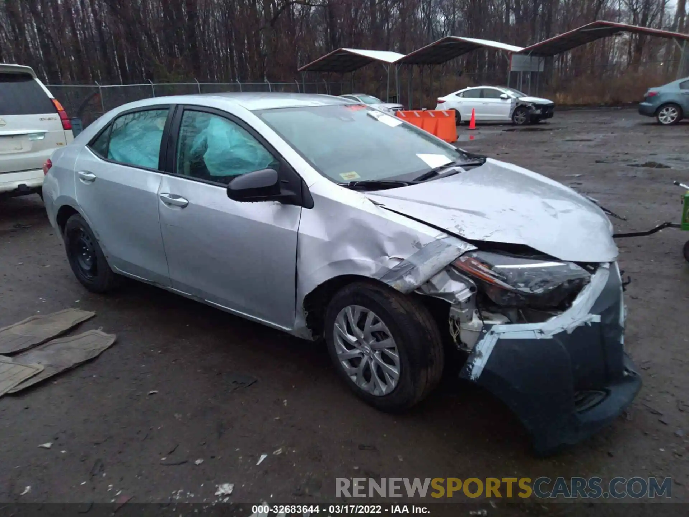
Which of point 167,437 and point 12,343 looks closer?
point 167,437

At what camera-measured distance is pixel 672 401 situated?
3004mm

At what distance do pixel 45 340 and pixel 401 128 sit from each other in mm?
3107

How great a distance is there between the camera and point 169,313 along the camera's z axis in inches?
175

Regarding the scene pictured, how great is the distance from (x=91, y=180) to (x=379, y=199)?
8.96 feet

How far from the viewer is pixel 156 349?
385 centimetres

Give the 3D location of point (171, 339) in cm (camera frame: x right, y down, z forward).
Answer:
(-130, 60, 400)

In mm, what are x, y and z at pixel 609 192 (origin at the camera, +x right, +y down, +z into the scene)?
(4044, -1003, 8125)

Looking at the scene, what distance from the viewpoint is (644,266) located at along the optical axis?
16.5 ft

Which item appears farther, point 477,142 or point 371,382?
point 477,142

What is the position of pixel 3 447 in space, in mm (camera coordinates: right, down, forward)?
(-1832, 1016, 2861)

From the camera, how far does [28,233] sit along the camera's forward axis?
7043 mm

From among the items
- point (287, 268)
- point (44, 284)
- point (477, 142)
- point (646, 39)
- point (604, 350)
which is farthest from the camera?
point (646, 39)

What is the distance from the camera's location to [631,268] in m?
4.99

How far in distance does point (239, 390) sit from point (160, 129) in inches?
79.9

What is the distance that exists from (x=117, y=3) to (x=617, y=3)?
3287cm

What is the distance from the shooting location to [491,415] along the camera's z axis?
297 centimetres

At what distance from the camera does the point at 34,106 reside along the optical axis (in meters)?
7.34

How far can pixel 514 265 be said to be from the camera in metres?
2.53

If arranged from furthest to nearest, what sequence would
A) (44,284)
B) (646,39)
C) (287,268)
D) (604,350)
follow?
1. (646,39)
2. (44,284)
3. (287,268)
4. (604,350)

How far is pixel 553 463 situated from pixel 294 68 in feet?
108

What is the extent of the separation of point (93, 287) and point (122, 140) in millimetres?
1372
